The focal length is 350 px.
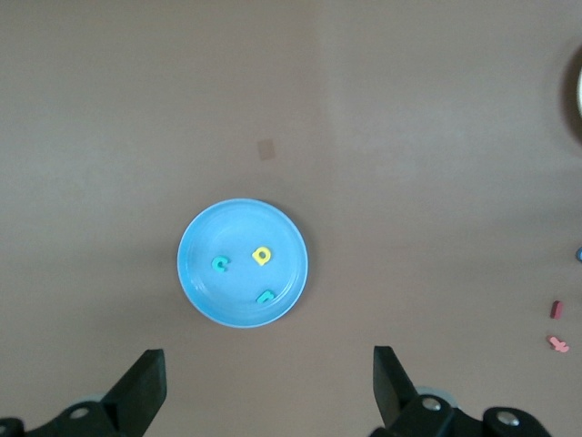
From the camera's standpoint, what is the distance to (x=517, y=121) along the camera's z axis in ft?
1.713

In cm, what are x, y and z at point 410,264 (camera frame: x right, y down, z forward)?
(18.2, 6.5, 54.9)

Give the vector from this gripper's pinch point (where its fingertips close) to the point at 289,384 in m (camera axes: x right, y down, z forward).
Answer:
(0.004, 0.203, 0.411)

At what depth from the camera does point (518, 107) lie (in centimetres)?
52.0

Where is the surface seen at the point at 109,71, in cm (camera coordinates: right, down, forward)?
(-27.8, -22.8, 52.7)

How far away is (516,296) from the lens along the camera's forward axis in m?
0.551

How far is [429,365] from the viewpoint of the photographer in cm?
56.7

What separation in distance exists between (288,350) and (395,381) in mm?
477

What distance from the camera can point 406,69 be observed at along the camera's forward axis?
51.7 centimetres

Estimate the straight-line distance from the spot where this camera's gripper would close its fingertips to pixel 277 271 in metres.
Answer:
0.386

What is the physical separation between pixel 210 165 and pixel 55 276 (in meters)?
0.312

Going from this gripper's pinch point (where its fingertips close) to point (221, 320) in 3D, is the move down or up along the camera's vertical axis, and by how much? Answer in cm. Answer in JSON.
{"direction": "down", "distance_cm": 9.0}

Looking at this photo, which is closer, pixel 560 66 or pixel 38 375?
pixel 560 66

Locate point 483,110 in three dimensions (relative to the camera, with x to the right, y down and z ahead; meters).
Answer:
(0.283, -0.167, 0.521)

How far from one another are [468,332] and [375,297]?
0.162 metres

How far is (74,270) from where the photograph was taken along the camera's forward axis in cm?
56.3

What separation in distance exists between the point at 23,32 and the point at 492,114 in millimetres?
711

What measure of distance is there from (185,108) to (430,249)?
43.3 cm

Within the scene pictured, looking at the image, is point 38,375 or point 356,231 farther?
point 38,375

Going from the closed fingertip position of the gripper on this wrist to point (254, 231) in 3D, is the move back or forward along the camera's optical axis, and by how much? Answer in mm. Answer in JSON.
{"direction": "forward", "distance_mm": 380}

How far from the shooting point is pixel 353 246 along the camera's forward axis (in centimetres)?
54.8

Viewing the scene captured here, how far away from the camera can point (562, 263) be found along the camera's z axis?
0.544 meters

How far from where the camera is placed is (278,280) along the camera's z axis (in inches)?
21.67

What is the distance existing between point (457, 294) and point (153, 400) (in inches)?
20.61
